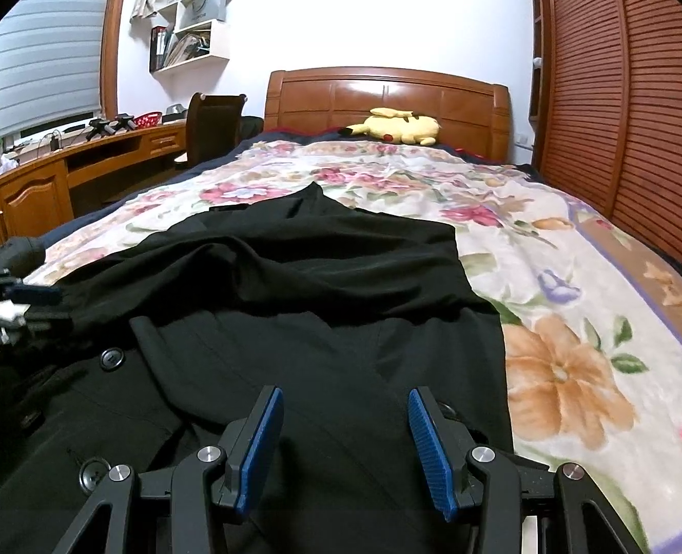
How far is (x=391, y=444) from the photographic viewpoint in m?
0.14

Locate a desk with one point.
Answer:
(65, 169)

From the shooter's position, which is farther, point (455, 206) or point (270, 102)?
point (270, 102)

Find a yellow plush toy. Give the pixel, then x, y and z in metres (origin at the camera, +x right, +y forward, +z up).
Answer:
[399,125], at (0.285, 1.446, 0.759)

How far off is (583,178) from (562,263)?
0.79m

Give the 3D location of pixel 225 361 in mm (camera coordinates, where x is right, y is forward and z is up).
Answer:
(-75, 191, -53)

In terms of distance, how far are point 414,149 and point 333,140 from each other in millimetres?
399

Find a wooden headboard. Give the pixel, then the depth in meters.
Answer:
[389,98], 1.563 meters

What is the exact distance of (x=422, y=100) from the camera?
153.3 centimetres

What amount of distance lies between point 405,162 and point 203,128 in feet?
2.88

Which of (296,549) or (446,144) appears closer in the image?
(296,549)

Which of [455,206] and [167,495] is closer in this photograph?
[167,495]

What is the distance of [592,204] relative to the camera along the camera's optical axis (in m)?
0.81

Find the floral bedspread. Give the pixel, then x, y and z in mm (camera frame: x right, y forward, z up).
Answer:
[578,298], at (300, 321, -18)

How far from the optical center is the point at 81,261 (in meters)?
0.41

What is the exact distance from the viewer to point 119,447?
0.12 m

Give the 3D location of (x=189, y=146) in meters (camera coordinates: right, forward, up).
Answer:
(-0.651, 1.190, 0.580)

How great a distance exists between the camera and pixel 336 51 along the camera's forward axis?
1.56 metres

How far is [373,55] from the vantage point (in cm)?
153.4

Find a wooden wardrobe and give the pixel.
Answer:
(656, 92)

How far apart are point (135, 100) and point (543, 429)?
237.6 cm

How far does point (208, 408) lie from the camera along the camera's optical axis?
0.15m
